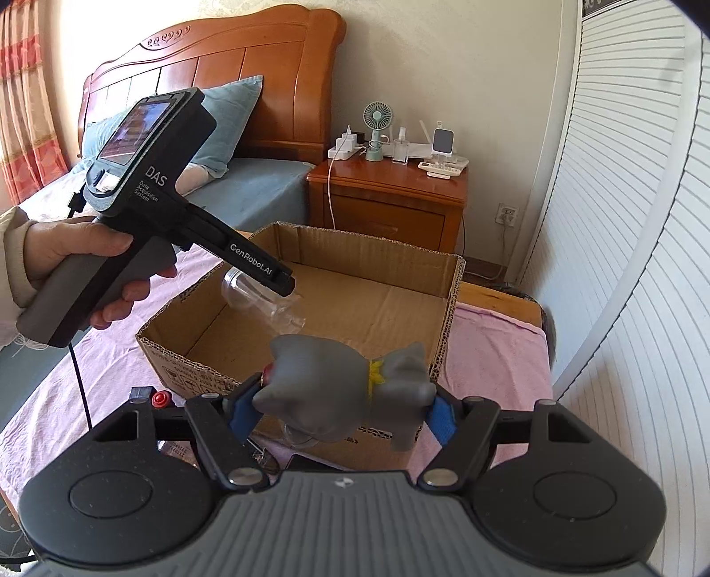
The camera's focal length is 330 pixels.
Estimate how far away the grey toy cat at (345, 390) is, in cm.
11.9
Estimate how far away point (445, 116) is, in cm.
103.9
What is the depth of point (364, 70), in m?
1.011
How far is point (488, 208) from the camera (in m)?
1.205
